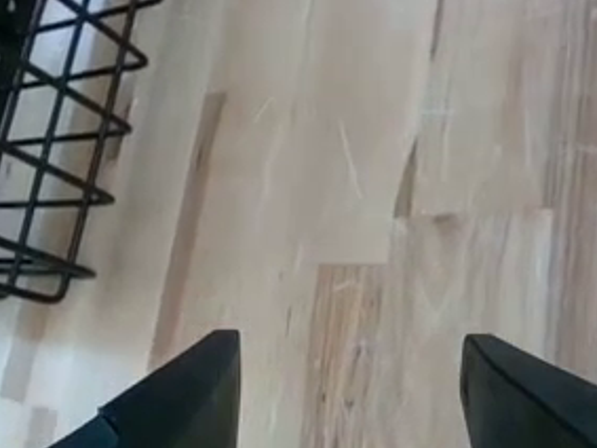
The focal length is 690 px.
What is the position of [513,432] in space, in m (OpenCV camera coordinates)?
(0.027, 0.026, 0.086)

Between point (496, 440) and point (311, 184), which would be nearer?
point (496, 440)

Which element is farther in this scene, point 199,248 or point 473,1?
point 199,248

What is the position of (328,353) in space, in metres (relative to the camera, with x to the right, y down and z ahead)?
(0.008, 0.036, 0.187)

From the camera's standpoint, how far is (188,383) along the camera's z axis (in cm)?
8.4

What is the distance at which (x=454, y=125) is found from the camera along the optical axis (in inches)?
7.32

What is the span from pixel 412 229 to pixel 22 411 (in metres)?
0.175

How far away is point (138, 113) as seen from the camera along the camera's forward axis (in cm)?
27.8

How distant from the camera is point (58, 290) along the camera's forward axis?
0.886 ft

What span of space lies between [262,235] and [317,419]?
0.201 feet

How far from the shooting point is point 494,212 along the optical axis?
6.73 inches

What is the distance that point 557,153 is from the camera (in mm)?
166

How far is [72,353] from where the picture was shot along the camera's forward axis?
0.835 ft

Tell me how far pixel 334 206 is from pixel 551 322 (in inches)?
2.85

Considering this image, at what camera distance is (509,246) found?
16.6cm

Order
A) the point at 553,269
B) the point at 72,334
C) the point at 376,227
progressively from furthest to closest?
the point at 72,334 > the point at 376,227 > the point at 553,269

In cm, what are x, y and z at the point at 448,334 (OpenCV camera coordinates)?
(3.7, 2.7, 16.8)

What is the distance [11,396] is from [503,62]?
0.221 m

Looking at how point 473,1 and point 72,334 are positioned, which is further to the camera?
point 72,334

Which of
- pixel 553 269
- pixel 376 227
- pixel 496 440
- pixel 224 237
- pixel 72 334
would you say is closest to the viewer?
pixel 496 440

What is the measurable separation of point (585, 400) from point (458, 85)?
125 millimetres

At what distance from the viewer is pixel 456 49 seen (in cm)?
19.4

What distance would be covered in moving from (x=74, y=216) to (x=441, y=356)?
0.570ft
